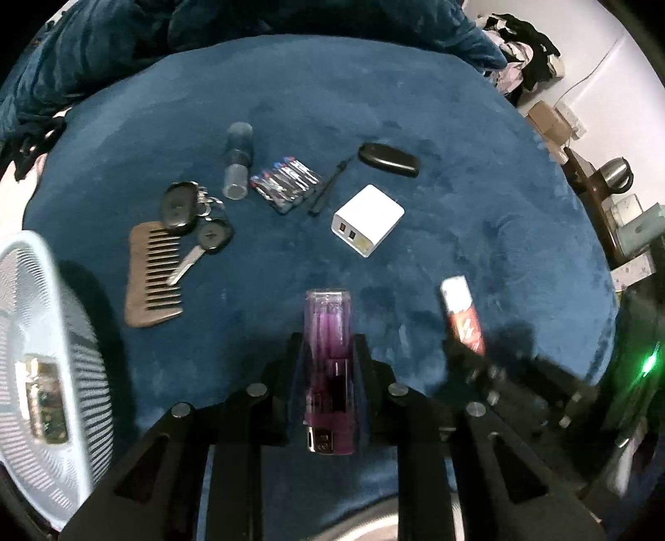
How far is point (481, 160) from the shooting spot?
0.909 feet

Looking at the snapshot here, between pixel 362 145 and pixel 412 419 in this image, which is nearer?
pixel 412 419

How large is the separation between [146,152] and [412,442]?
34.7 cm

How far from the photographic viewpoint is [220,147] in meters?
0.23

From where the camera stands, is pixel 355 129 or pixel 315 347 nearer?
pixel 315 347

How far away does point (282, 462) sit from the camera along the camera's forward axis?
0.14 metres

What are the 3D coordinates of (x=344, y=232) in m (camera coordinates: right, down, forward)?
(0.010, -0.035, 0.200)

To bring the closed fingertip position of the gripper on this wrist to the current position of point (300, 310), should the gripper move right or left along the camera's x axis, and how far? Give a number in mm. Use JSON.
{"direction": "left", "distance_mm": 22}

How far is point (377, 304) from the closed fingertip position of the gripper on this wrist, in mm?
70

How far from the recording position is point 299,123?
253mm

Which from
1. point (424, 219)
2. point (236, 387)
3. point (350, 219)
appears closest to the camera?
point (236, 387)

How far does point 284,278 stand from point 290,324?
0.04 metres

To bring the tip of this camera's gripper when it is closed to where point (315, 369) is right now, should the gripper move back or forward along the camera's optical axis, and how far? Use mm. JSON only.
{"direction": "back", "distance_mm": 23}

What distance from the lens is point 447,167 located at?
258 millimetres

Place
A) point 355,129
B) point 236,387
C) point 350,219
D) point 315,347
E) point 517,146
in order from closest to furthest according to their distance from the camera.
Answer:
1. point 315,347
2. point 236,387
3. point 350,219
4. point 355,129
5. point 517,146

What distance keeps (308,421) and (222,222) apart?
167 millimetres

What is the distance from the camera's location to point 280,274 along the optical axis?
19.0cm

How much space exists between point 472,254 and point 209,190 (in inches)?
10.07

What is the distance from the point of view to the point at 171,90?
10.45 inches

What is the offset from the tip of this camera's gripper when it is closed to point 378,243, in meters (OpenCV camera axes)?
(0.036, -0.061, 0.064)

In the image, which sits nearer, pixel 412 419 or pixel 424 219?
pixel 412 419

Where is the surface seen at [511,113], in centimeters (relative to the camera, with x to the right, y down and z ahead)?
(41.2, -37.6, 38.5)

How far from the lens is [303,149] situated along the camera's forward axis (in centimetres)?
23.8

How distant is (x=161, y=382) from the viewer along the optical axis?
147 mm

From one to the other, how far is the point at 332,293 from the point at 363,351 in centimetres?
3.6

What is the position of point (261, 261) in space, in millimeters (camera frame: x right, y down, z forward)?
(-54, -13, 192)

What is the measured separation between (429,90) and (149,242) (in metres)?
0.48
